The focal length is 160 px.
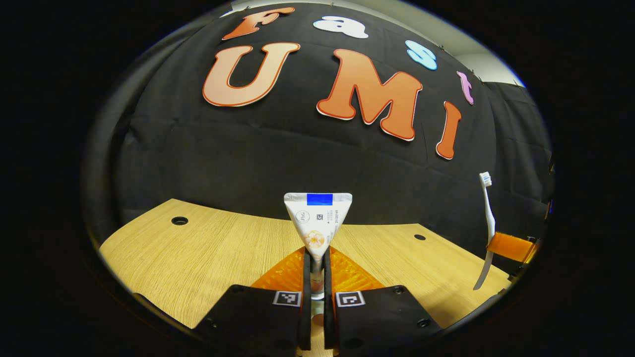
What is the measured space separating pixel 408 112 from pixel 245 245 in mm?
772

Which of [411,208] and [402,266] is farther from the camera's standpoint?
[411,208]

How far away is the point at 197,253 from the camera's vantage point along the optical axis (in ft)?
0.843

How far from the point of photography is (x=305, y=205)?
128 millimetres

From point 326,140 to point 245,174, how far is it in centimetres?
30.4

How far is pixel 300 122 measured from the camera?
478 mm

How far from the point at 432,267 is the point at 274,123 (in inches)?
28.89

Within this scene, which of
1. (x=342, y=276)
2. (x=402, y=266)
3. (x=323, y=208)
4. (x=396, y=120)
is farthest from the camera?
(x=396, y=120)

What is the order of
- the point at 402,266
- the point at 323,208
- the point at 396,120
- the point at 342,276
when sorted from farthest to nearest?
the point at 396,120
the point at 402,266
the point at 323,208
the point at 342,276

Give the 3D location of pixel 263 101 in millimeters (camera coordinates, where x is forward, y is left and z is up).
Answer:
(437, 172, 294)

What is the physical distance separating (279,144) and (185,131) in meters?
0.382

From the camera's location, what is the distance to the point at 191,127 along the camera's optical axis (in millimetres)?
416

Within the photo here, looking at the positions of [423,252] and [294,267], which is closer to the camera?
[294,267]

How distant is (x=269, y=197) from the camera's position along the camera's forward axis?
54.3 cm

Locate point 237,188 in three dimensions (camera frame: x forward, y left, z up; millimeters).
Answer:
(515, 277, -30)

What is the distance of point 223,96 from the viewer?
40.9 cm

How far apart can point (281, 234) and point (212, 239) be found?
21.3 centimetres

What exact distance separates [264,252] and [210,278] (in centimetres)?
17.1

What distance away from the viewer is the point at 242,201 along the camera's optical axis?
533 millimetres

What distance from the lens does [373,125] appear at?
513 mm

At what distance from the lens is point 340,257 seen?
4.55 inches

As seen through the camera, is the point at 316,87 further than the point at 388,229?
No

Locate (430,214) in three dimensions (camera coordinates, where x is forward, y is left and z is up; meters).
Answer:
(0.705, -0.645, -0.211)
